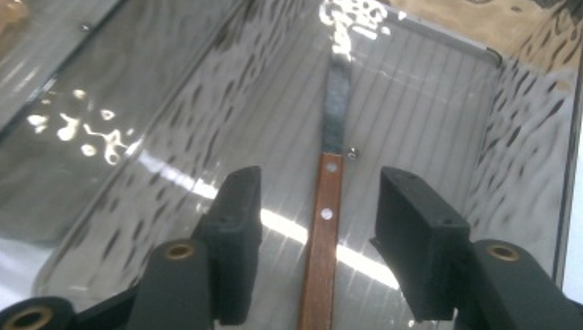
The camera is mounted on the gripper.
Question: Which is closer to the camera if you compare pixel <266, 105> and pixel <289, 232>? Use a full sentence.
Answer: Of pixel <266, 105> and pixel <289, 232>, the shallower in depth is pixel <289, 232>.

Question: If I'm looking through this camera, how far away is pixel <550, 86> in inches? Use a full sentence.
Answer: The scene depth at pixel <550, 86> is 7 in.

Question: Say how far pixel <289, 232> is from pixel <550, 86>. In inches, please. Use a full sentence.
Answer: The distance separating pixel <289, 232> and pixel <550, 86> is roughly 6 in.

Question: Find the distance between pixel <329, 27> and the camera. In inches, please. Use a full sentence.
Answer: Along the camera's viewing axis, pixel <329, 27> is 10 in out.

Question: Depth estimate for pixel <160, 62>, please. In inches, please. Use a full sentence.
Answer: Relative to the camera, pixel <160, 62> sits at a depth of 7 in.

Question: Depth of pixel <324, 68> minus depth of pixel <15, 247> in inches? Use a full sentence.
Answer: The range offset of pixel <324, 68> beyond pixel <15, 247> is 2 in.

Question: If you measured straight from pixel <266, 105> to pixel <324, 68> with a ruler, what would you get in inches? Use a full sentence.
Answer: The distance separating pixel <266, 105> and pixel <324, 68> is roughly 2 in.

